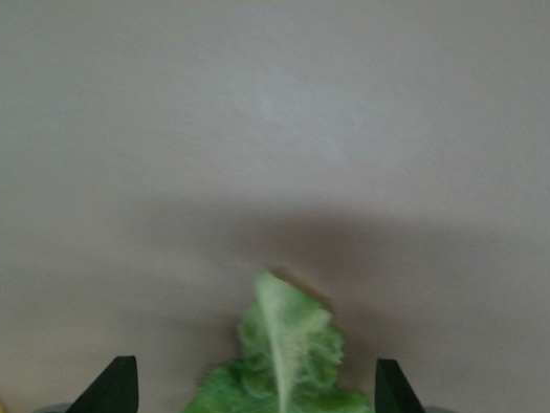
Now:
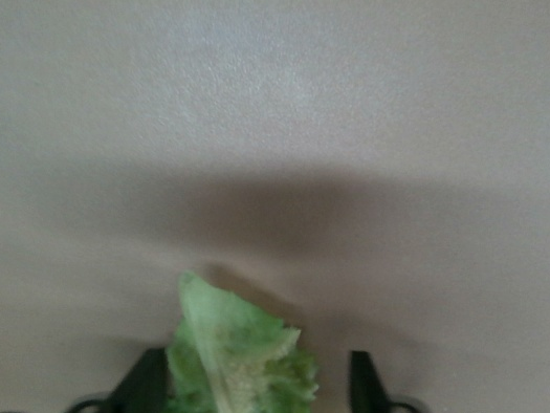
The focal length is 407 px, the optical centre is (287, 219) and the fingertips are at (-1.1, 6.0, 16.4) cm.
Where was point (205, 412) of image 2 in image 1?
[263, 369]
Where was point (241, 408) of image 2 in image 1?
[290, 364]
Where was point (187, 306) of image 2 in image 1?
[259, 290]
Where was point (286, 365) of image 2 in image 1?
[322, 337]
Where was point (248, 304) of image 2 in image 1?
[299, 291]
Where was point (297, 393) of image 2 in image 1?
[328, 357]
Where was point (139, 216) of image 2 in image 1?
[225, 232]
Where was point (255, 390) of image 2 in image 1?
[300, 352]
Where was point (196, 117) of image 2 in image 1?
[266, 168]
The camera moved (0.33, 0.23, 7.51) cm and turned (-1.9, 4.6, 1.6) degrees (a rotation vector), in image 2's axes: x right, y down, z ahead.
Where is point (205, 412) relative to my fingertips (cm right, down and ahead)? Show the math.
Match in image 1: (263, 369)
Lens distortion: small
Corrected for the turn = (263, 369) rotated by (1.9, -4.6, -1.6) degrees = (234, 356)
Parallax in y = 356 - 412 = -56 px
Pixels from centre = 356 - 219 = 137 px
Depth = (focal length · move down - pixels from centre · move ahead) / parallax = (407 · 0.23 - 137 · 7.51) / (-56) = (93.61 - 1028.87) / (-56) = -935.26 / (-56) = 16.7 cm
Right of the camera = (x - centre x) · depth / focal length = (205 - 287) · 16.7 / 407 = -3.4 cm
Down from the camera = (y - centre y) · depth / focal length = (412 - 219) · 16.7 / 407 = 7.9 cm
From the fingertips = (right, down, depth) - fingertips = (-3.4, 7.9, 16.7) - (-1.1, 6.0, 16.4) = (-2.3, 1.9, 0.3) cm
Would closing now pinch that exact spot? no
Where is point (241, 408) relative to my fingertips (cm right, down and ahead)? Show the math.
Match in image 1: (290, 364)
Lens distortion: small
Corrected for the turn = (290, 364) rotated by (1.9, -4.6, -1.6) degrees = (261, 350)
Parallax in y = 350 - 408 = -58 px
Pixels from centre = 350 - 219 = 131 px
Depth = (focal length · move down - pixels from centre · move ahead) / parallax = (407 · 0.23 - 131 · 7.51) / (-58) = (93.61 - 983.81) / (-58) = -890.2 / (-58) = 15.3 cm
Right of the camera = (x - centre x) · depth / focal length = (241 - 287) · 15.3 / 407 = -1.7 cm
Down from the camera = (y - centre y) · depth / focal length = (408 - 219) · 15.3 / 407 = 7.1 cm
From the fingertips = (right, down, depth) - fingertips = (-1.7, 7.1, 15.3) - (-1.1, 6.0, 16.4) = (-0.6, 1.1, -1.1) cm
Would closing now pinch that exact spot? maybe
